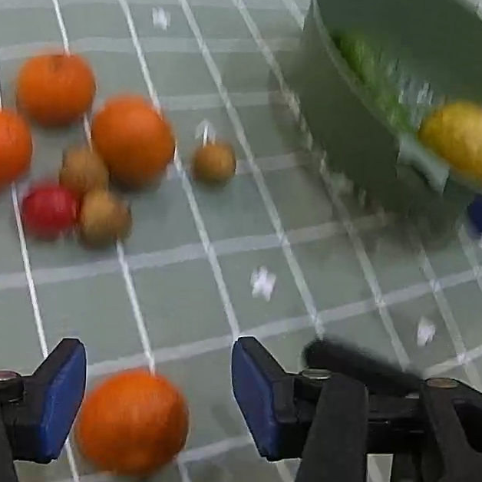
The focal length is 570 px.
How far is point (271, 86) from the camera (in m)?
0.380
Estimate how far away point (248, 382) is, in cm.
12.5
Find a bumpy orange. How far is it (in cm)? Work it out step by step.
Location: (131, 137)
Edge pixels: (107, 100), (159, 177)
Size in the image = √((159 − 107)² + (177 − 100)²) = 93 px
Physical size ≈ 4.8 cm
Depth = focal length × physical size / size in the image = 570 × 4.8 / 93 = 29.4 cm
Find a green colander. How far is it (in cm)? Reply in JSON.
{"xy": [421, 47], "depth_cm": 40.4}
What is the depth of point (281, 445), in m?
0.100
